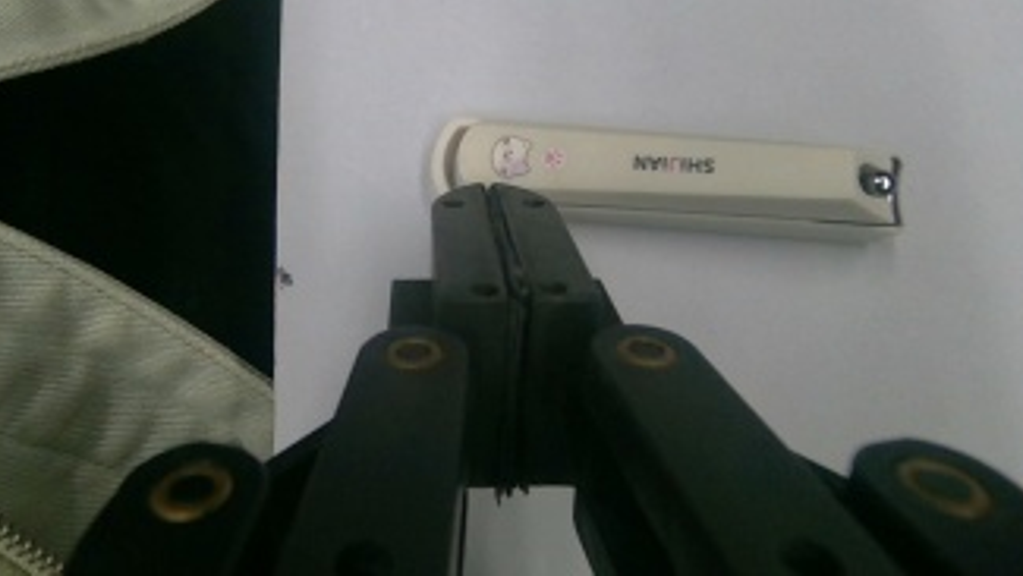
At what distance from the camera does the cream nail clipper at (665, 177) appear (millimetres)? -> ~112 millimetres.
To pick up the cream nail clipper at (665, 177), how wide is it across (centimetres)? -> ~1.5 centimetres.
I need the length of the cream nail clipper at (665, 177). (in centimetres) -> ~7.3 centimetres.
